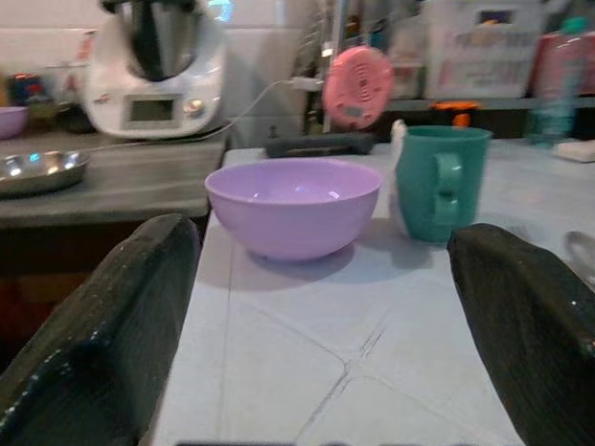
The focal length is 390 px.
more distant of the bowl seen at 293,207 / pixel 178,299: The bowl seen at 293,207
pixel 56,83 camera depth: 1.016 metres
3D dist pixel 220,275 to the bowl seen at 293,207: 0.093 metres
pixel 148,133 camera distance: 0.822 metres
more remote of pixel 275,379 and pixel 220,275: Pixel 220,275
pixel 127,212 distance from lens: 0.477 metres
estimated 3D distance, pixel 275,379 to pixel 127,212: 0.346 metres
